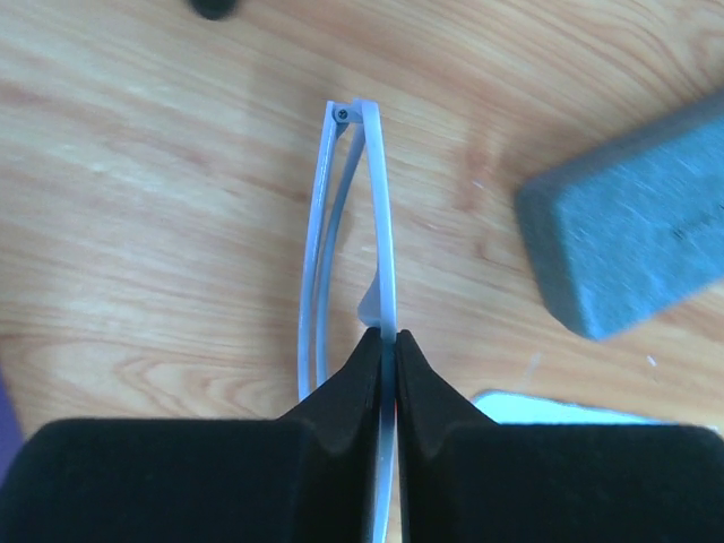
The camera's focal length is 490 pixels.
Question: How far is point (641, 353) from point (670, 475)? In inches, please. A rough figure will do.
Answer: Roughly 9 inches in a straight line.

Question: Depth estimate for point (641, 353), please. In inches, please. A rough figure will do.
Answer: 9 inches or so.

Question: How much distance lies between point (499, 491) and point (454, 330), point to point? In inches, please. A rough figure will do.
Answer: About 7 inches.

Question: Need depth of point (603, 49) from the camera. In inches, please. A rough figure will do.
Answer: 8 inches or so.

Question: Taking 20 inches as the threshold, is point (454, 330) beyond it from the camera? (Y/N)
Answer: N

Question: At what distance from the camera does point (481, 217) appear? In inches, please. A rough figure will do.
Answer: 8 inches.

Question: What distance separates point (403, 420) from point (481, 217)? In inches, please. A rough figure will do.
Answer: Looks like 5 inches.

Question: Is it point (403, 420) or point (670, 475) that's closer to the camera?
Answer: Closer: point (670, 475)

